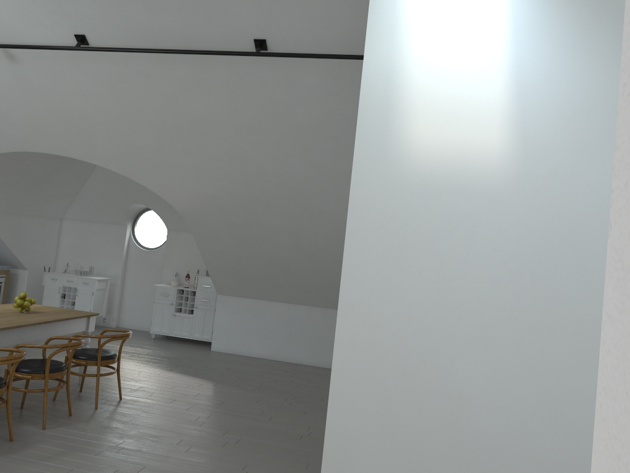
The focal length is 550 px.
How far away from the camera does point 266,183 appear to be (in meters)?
6.58

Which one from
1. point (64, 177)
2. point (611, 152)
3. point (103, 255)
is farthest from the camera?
point (103, 255)

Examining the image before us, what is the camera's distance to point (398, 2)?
11.3 feet

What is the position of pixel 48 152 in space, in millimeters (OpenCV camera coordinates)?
(-3405, -865, 6978)

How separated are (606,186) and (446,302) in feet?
3.67

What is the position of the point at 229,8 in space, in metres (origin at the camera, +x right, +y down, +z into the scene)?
(-0.77, -1.90, 4.90)

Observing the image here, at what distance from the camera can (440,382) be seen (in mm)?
3211

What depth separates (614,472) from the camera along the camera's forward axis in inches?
17.2

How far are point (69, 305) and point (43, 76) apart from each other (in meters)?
4.93

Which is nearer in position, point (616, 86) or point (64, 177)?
point (616, 86)

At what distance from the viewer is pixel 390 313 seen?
3300mm

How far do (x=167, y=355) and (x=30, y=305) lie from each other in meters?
2.81

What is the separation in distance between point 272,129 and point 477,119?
9.83ft

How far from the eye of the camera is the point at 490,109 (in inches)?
129

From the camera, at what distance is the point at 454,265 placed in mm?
3247

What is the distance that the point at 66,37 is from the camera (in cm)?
552

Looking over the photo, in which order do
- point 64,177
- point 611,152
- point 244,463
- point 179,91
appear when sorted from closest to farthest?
point 611,152, point 244,463, point 179,91, point 64,177

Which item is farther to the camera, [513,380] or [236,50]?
[236,50]

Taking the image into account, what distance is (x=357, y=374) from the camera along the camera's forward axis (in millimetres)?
3308

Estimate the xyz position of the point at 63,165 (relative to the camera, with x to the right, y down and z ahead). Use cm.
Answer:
(-396, -86, 859)

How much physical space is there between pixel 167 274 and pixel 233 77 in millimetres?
5332

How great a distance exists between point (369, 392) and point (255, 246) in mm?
4534

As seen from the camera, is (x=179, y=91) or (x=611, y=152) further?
(x=179, y=91)
